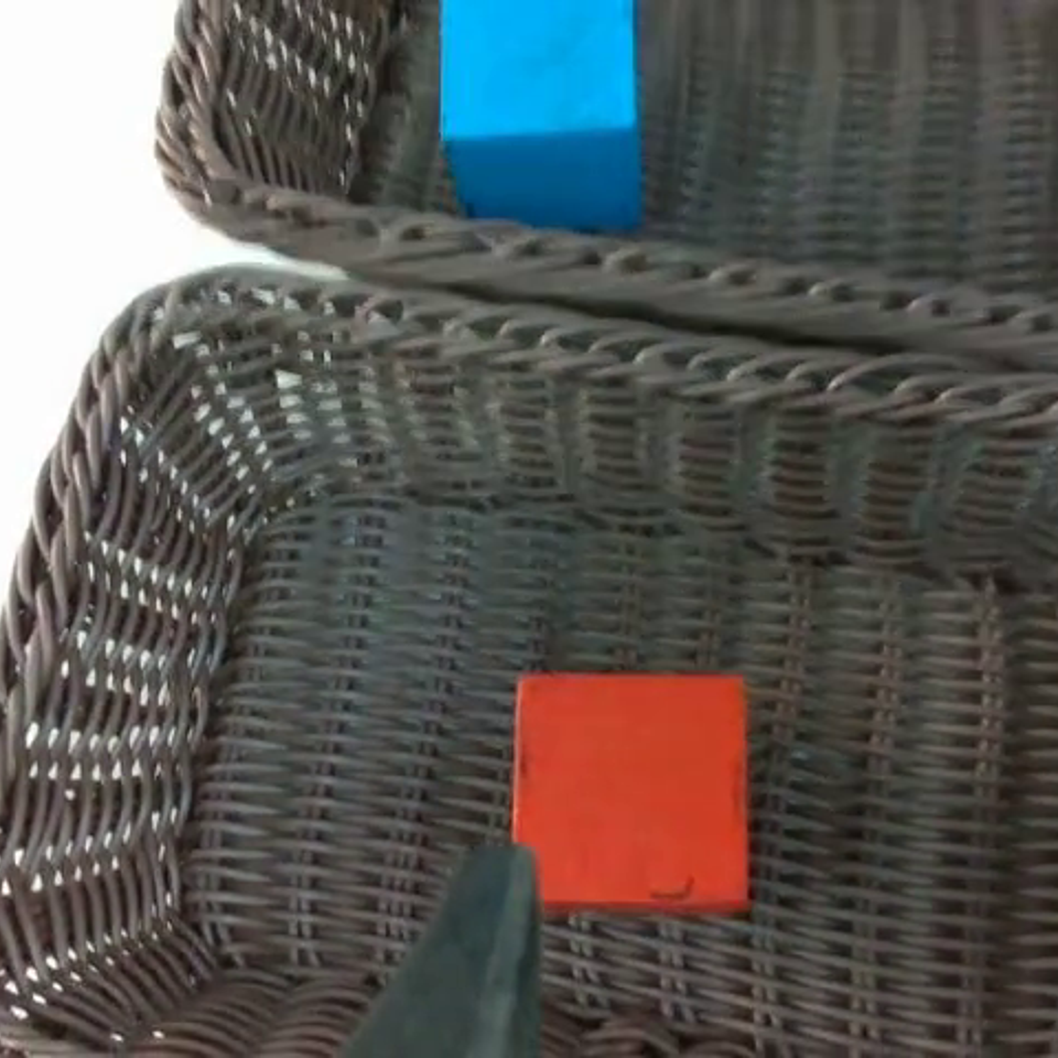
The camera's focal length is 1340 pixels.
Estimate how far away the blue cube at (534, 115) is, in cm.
33.7
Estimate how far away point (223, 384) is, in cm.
33.9
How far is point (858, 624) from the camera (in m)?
0.35
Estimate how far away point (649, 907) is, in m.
0.29
